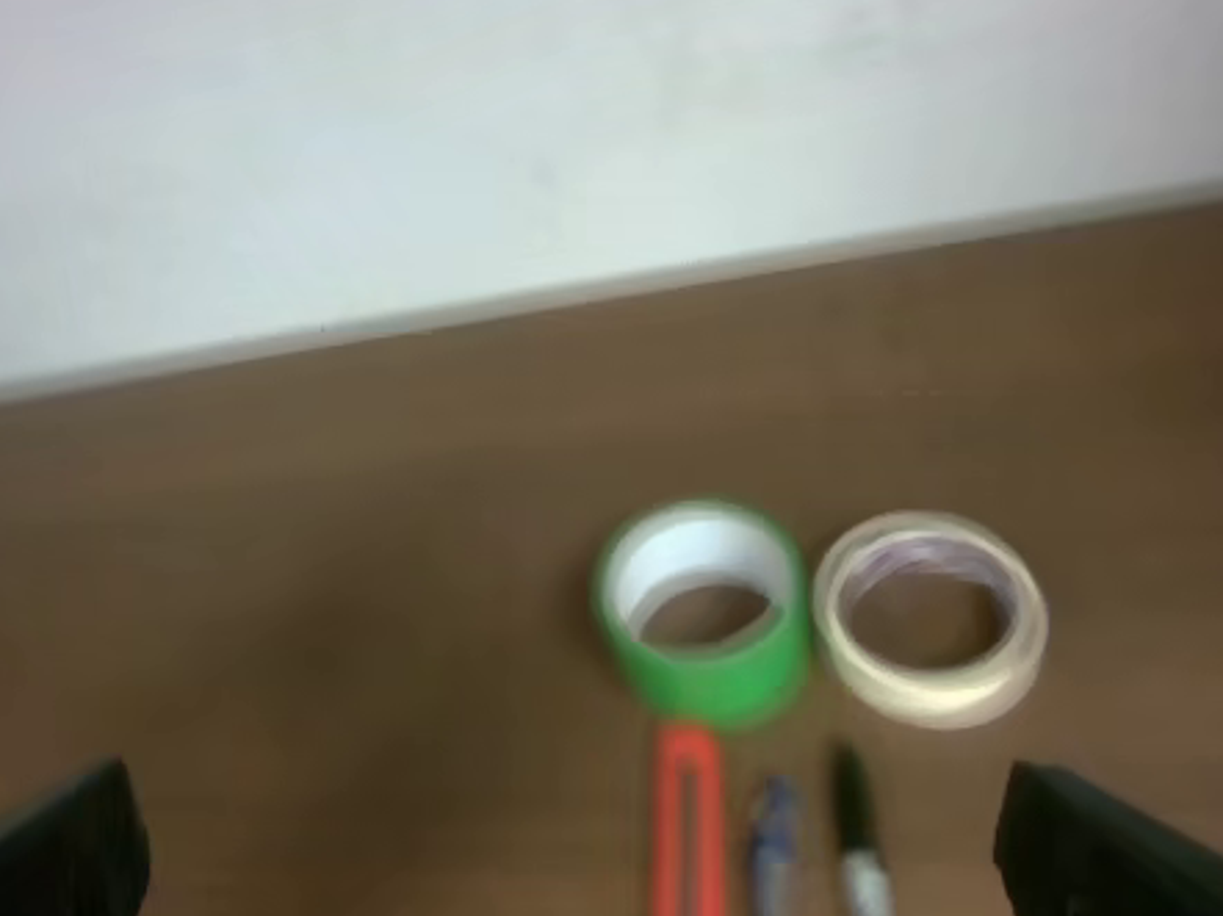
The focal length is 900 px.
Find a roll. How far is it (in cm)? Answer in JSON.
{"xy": [914, 541], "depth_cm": 42.6}
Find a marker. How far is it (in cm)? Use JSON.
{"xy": [853, 817], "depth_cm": 35.2}
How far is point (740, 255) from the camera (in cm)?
62.2
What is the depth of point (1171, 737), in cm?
35.3
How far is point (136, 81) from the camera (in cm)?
53.8
